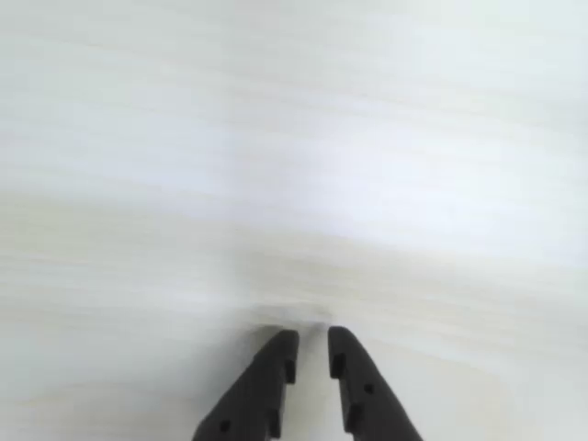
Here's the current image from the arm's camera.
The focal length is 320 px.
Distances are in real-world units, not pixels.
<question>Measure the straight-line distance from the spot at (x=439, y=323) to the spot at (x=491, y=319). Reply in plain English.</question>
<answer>As the crow flies, the spot at (x=439, y=323) to the spot at (x=491, y=319) is 2.1cm.</answer>
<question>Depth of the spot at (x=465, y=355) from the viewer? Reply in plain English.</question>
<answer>In camera coordinates, the spot at (x=465, y=355) has a depth of 12.7cm.</answer>
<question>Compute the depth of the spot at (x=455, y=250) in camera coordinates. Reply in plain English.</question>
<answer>The spot at (x=455, y=250) lies at roughly 12.7cm from the camera.</answer>
